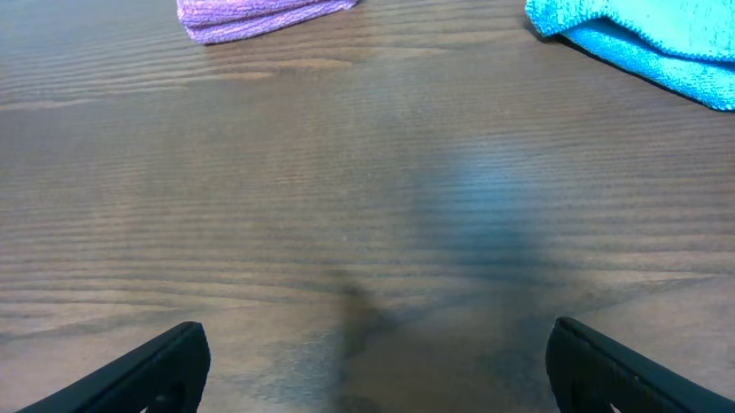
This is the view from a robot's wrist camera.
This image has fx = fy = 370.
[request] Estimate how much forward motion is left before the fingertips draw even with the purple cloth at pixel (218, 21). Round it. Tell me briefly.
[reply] Around 27 cm forward.
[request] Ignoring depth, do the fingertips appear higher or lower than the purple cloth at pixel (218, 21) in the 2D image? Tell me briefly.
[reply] The fingertips are lower in the 2D image.
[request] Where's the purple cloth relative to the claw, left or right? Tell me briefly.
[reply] left
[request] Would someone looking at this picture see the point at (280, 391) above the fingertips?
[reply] No.
